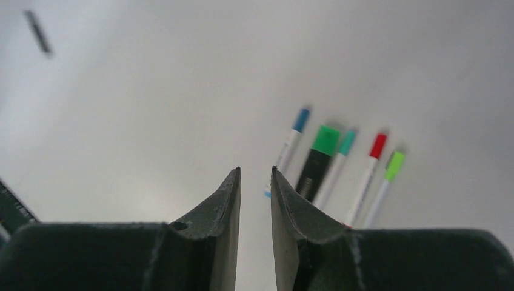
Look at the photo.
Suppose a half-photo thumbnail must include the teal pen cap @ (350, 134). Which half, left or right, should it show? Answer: right
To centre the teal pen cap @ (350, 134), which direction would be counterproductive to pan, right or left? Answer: left
